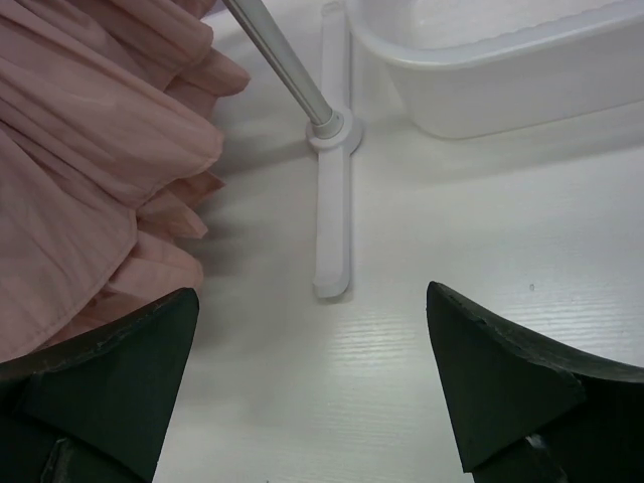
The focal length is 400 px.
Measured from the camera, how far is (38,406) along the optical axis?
0.223 ft

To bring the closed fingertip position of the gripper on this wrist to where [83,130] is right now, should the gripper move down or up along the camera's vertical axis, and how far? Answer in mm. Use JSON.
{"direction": "up", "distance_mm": 88}

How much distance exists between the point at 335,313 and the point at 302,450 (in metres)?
0.12

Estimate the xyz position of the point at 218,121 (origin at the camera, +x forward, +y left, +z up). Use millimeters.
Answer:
(533, 141, 166)

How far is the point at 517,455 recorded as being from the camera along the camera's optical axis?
0.08 m

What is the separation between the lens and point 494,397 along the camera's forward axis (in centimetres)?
9.0

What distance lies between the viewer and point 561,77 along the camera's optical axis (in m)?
0.29

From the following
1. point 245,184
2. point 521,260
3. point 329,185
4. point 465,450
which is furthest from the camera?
point 245,184

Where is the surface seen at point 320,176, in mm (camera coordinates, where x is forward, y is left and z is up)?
(420, 4, 72)

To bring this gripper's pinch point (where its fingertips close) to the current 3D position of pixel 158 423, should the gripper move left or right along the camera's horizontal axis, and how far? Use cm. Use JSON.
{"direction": "left", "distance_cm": 4.3}

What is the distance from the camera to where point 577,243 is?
327 millimetres

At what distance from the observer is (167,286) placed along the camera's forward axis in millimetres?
331

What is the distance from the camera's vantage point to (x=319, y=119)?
40.1 centimetres

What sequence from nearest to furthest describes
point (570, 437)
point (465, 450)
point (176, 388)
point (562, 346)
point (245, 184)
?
1. point (570, 437)
2. point (562, 346)
3. point (465, 450)
4. point (176, 388)
5. point (245, 184)

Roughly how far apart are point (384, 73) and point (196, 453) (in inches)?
17.79

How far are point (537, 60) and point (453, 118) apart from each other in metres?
0.09

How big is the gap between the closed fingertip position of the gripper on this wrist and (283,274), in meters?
0.27

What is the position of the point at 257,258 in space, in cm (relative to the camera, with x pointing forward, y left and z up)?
(43.8, 7.4, -1.5)

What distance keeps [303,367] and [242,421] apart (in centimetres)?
8.1

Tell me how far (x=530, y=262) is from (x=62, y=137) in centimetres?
35.5

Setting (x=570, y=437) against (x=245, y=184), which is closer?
(x=570, y=437)

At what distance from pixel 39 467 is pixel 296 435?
31.9 centimetres

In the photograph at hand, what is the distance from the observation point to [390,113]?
17.14 inches

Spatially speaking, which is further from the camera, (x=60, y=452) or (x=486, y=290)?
(x=486, y=290)

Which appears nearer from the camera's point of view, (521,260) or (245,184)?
(521,260)

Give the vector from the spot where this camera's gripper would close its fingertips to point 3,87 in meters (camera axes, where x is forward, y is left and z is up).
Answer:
(0.062, 0.167, 0.104)

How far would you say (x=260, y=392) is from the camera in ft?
1.26
